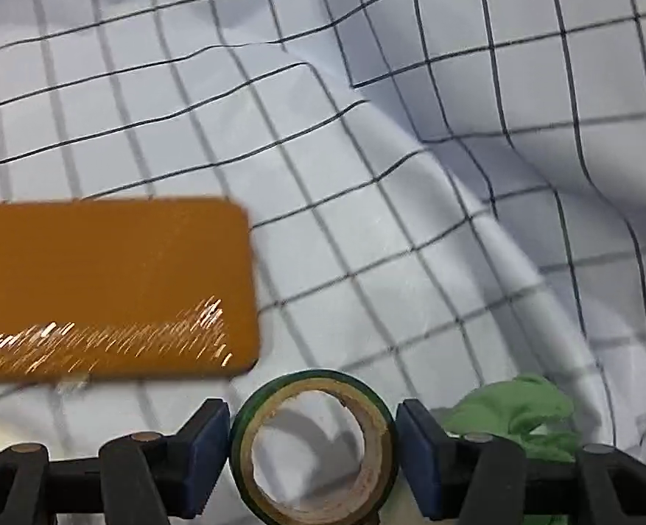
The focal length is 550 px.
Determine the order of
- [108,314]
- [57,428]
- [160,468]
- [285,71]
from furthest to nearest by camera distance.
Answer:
[285,71] > [108,314] > [57,428] > [160,468]

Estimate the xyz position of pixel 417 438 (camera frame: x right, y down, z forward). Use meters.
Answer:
(0.022, 0.040, 0.120)

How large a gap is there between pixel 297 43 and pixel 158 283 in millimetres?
175

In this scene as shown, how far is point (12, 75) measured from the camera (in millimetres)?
271

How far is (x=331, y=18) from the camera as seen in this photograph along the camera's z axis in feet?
1.03

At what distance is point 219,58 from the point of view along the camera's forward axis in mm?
304

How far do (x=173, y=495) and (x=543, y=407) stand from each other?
0.11 metres

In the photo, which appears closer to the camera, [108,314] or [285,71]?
[108,314]

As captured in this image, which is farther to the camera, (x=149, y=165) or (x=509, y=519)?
(x=149, y=165)

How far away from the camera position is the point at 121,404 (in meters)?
0.20

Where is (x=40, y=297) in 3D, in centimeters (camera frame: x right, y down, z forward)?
(-11.3, 1.3, 19.9)

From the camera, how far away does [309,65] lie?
29.5 cm

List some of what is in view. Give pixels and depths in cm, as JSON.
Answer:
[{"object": "green tape roll", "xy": [314, 456], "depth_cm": 20.5}]

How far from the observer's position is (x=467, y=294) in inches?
9.91

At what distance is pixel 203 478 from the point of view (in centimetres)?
11.2

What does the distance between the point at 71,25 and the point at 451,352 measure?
29.0cm

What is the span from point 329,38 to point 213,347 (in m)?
0.20

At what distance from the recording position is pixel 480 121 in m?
0.25
